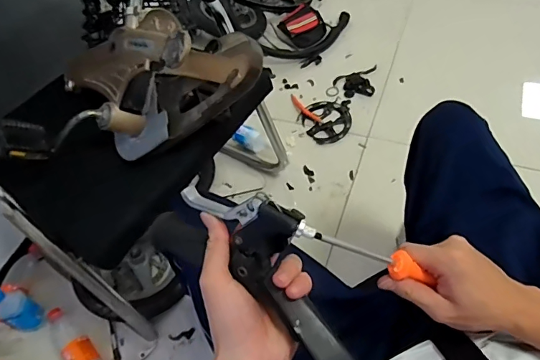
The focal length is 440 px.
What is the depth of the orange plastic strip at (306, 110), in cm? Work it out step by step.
Edges: (290, 95), (321, 123)
True size ≈ 13.5 cm
Apparent size = √((321 - 290)² + (123 - 95)²) = 42 px
Depth = focal length × true size / apparent size = 440 × 13.5 / 42 = 141.4 cm
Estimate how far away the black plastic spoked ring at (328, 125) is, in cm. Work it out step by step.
Edges: (307, 128), (350, 128)
True size ≈ 13.8 cm
Apparent size = 350 - 307 = 43 px
Depth = focal length × true size / apparent size = 440 × 13.8 / 43 = 141.2 cm
